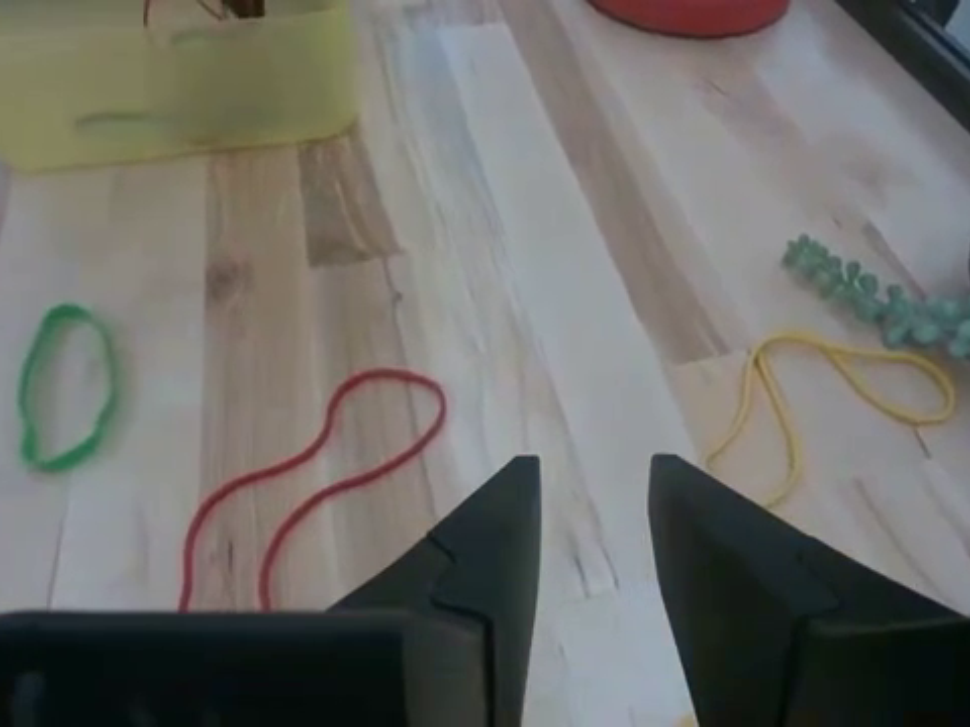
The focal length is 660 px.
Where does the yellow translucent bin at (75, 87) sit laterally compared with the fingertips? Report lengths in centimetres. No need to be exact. left 21
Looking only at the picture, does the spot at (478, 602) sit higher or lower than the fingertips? lower
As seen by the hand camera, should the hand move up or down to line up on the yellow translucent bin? up
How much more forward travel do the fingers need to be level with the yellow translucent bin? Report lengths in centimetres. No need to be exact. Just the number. 21
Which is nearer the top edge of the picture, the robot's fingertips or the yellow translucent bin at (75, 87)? the yellow translucent bin at (75, 87)
